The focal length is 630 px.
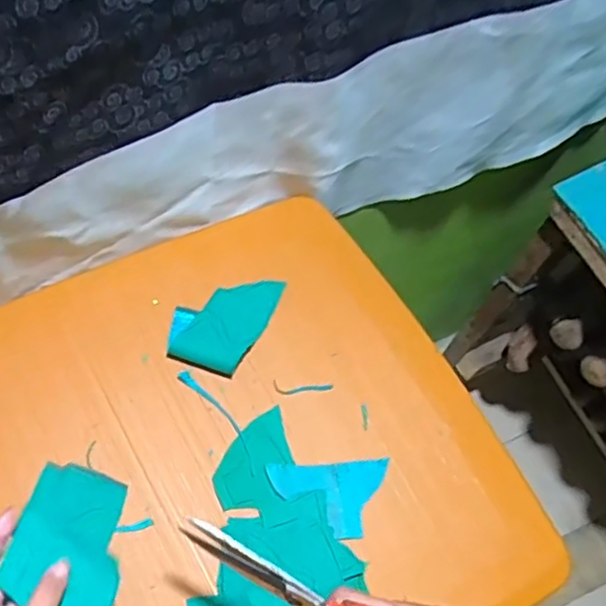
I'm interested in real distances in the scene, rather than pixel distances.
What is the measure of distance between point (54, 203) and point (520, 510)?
0.490m

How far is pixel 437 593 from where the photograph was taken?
52.1cm

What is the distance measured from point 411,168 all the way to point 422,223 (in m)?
0.178

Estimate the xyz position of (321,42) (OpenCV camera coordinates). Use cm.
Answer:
(0.8, -19.3, 56.3)

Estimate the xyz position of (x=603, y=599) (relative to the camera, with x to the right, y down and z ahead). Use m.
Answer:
(0.585, 0.589, 1.250)

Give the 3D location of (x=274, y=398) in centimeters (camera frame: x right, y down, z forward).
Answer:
(-2.8, 9.2, 59.4)

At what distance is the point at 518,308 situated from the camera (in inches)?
44.78

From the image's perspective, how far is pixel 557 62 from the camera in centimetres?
75.2

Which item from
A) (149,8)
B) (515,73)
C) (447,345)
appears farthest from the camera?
(447,345)

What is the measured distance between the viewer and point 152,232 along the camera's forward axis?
0.643 metres

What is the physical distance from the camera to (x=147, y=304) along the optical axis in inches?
24.69

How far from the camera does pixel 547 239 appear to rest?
96.1 cm

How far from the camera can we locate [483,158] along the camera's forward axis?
843 mm

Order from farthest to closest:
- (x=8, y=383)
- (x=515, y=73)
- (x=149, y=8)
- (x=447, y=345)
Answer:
(x=447, y=345) → (x=515, y=73) → (x=8, y=383) → (x=149, y=8)

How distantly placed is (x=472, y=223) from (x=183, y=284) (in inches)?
21.09

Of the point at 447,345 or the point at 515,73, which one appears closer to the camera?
the point at 515,73

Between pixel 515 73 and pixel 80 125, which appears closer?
pixel 80 125

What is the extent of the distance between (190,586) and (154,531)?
56 mm

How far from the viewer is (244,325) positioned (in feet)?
2.050

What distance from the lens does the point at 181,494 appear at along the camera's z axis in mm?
529

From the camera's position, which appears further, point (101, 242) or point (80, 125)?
point (101, 242)

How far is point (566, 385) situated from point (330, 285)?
0.699 metres

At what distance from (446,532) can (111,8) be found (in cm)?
47.6
